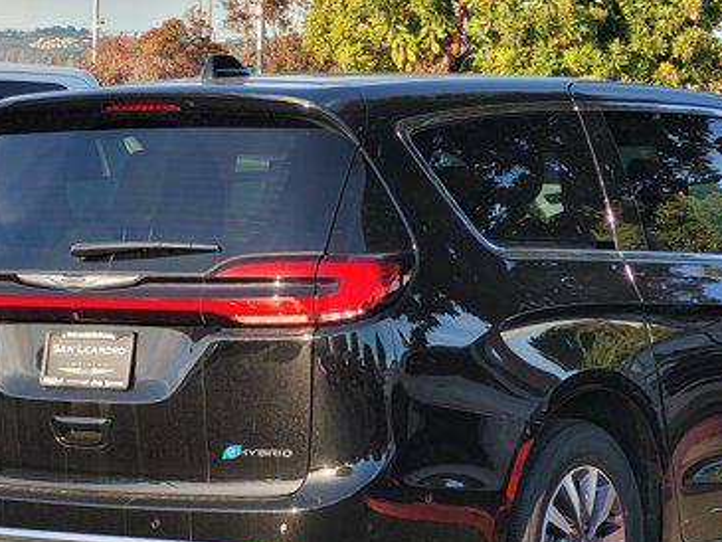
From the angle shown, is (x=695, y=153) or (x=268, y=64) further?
(x=268, y=64)

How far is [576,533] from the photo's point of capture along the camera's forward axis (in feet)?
19.5

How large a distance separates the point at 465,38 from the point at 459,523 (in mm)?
26924

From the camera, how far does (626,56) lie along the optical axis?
101ft

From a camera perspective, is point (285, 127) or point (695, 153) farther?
point (695, 153)

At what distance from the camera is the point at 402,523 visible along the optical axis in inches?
215

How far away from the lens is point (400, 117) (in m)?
5.78

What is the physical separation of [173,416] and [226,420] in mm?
166

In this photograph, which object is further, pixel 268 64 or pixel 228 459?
pixel 268 64

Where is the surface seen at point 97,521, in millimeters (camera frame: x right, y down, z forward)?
(-735, 700, 5616)

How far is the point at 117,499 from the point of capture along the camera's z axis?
5.60 metres

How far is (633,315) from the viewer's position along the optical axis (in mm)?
6173

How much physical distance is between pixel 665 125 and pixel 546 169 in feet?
2.51

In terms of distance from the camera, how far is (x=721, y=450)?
6512 millimetres

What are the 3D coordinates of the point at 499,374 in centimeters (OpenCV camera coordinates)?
(39, 30, 566)

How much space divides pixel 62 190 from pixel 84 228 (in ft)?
0.61

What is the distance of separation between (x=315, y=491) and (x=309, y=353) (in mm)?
374

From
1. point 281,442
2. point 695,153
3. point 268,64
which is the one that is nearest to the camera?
point 281,442

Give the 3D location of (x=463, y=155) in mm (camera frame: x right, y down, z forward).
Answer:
(307, -346, 5930)

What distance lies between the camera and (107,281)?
5.64 m

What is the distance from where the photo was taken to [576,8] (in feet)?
99.1

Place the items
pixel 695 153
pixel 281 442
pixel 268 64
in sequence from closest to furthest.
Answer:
pixel 281 442
pixel 695 153
pixel 268 64

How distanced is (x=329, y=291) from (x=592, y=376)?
3.26ft
